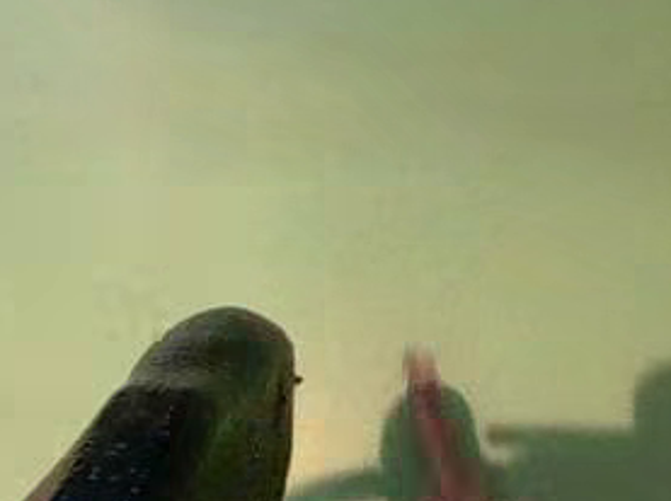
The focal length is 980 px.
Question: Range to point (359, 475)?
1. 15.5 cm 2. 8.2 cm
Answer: 1

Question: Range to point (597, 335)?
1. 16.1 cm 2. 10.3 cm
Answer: 1

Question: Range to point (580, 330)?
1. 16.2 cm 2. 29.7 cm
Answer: 1

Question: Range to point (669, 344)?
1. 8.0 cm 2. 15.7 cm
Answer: 2

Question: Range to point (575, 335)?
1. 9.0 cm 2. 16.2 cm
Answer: 2

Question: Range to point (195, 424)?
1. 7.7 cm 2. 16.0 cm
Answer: 1

